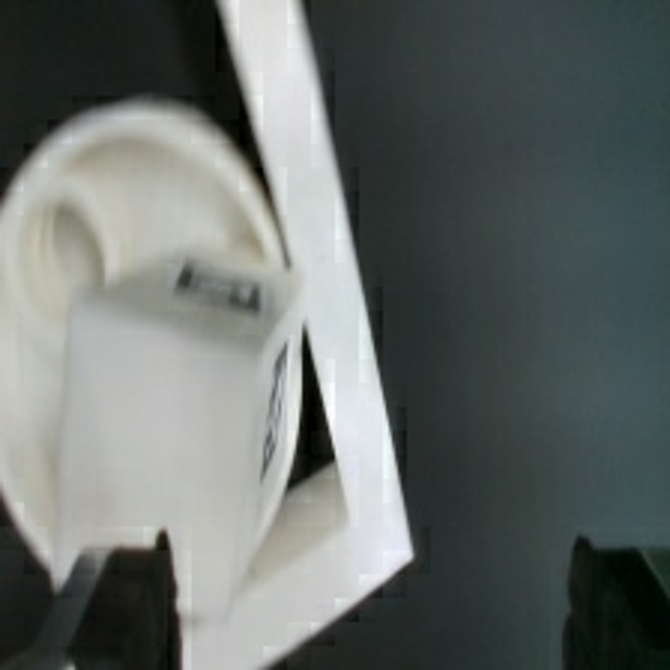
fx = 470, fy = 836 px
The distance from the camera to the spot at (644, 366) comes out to 9 in.
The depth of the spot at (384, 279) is 8 in.
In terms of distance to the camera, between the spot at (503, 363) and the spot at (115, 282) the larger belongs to the spot at (503, 363).
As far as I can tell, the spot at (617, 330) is 8 in from the camera.
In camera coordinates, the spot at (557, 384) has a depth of 8 in.
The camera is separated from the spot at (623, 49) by 7 in.
